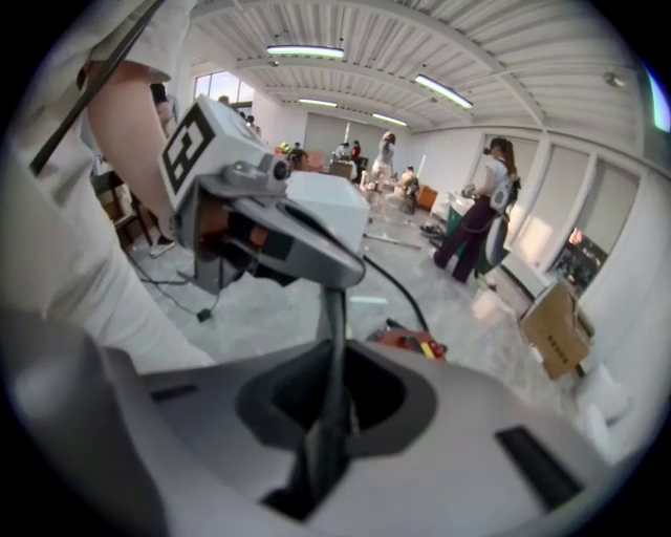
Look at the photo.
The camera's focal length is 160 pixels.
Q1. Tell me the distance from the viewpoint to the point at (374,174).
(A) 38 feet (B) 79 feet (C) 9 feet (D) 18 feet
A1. C

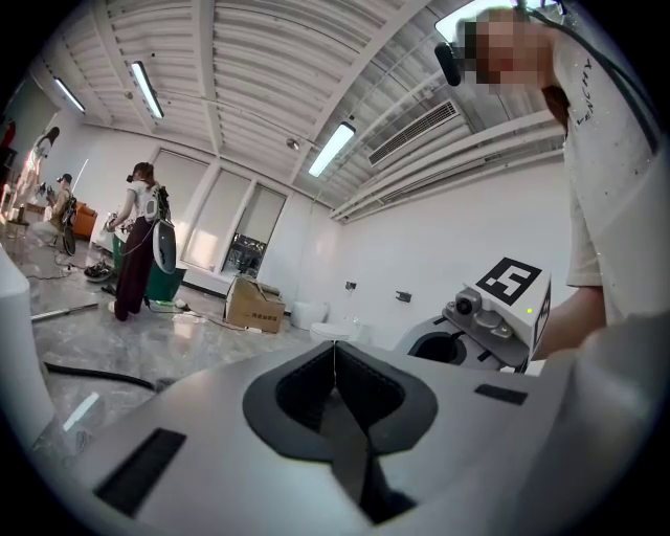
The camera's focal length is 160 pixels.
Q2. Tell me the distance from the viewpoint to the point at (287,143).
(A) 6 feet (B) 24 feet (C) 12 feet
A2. A

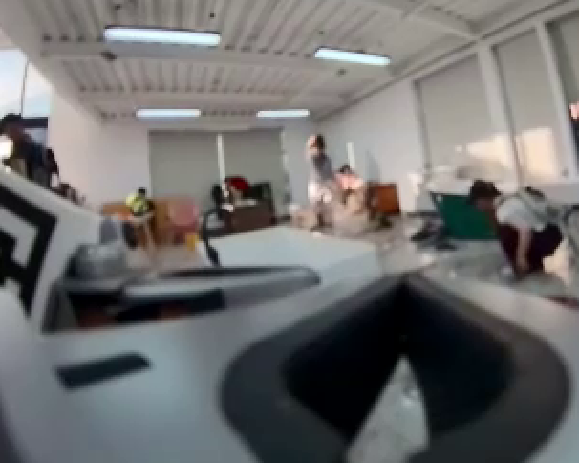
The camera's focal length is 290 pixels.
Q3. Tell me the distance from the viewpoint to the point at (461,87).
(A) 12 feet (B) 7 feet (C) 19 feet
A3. A

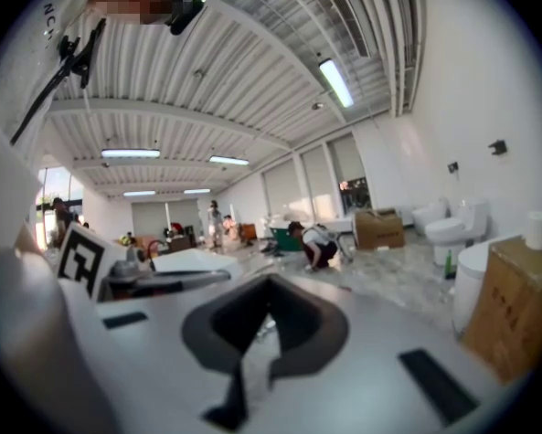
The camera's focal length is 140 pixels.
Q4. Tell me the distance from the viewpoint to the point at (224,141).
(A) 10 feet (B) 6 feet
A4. A

